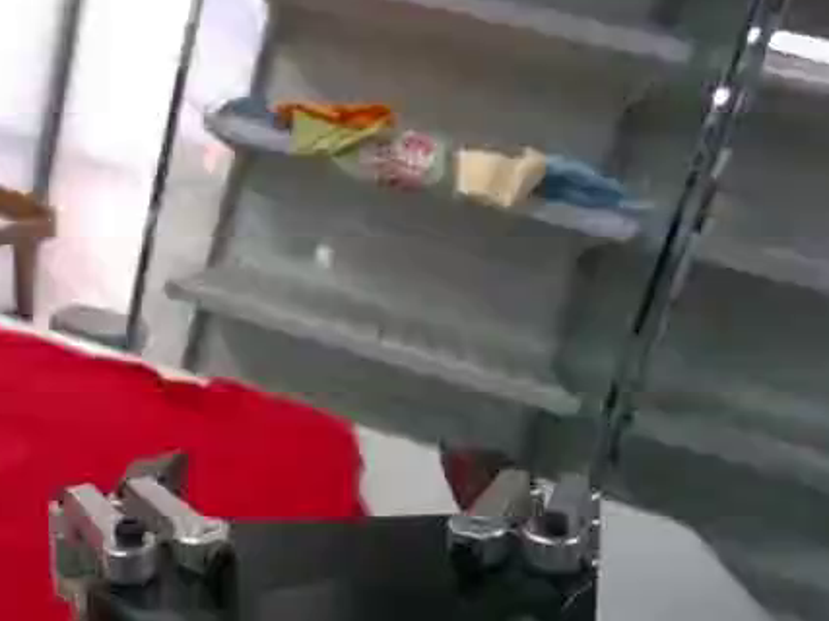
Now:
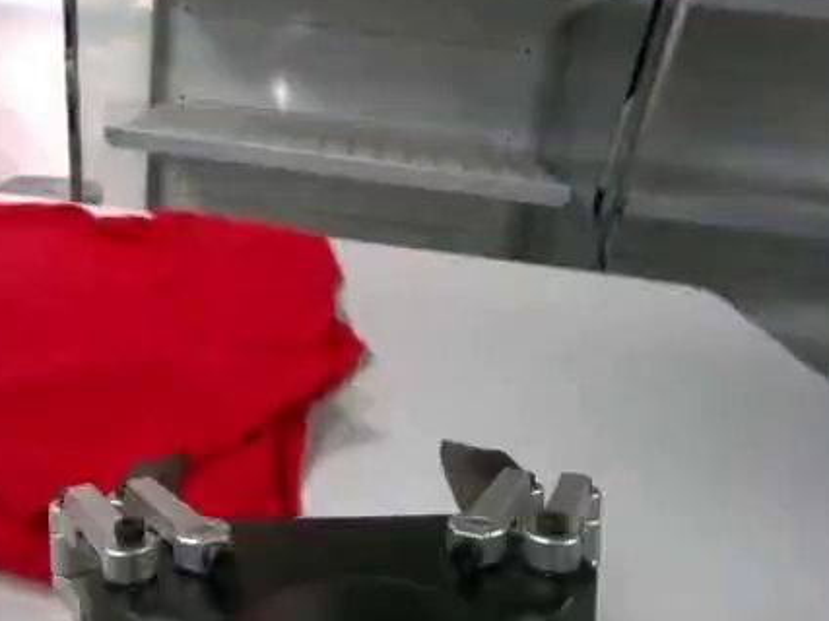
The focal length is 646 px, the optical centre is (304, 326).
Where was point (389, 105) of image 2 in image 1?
[422, 298]
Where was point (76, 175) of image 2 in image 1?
[134, 314]
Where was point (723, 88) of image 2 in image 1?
[729, 330]
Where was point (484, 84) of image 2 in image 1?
[510, 293]
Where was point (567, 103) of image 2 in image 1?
[585, 322]
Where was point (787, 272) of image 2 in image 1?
[793, 512]
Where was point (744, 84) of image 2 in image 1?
[748, 329]
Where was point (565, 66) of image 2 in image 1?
[585, 289]
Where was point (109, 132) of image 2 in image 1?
[170, 286]
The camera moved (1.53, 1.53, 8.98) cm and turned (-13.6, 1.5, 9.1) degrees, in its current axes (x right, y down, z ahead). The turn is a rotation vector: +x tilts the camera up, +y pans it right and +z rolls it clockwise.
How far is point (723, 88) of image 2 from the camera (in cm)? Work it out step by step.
In image 1: (729, 330)
Lens distortion: small
Without the rotation = (729, 330) rotated by (13.6, -1.5, -9.1) degrees = (704, 107)
Disparity in x = 704 - 723 = -19 px
Pixels from centre = 704 - 304 = 400 px
Depth = (focal length * move right - pixels from centre * move ahead) / disparity = (646 * 1.53 - 400 * 8.98) / (-19) = (988.38 - 3592) / (-19) = -2603.62 / (-19) = 137.0 cm
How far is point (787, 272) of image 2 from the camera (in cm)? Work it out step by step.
In image 1: (793, 512)
Lens distortion: small
Without the rotation = (793, 512) rotated by (13.6, -1.5, -9.1) degrees = (766, 279)
Disparity in x = 766 - 787 = -21 px
Pixels from centre = 766 - 304 = 462 px
Depth = (focal length * move right - pixels from centre * move ahead) / disparity = (646 * 1.53 - 462 * 8.98) / (-21) = (988.38 - 4148.76) / (-21) = -3160.38 / (-21) = 150.5 cm
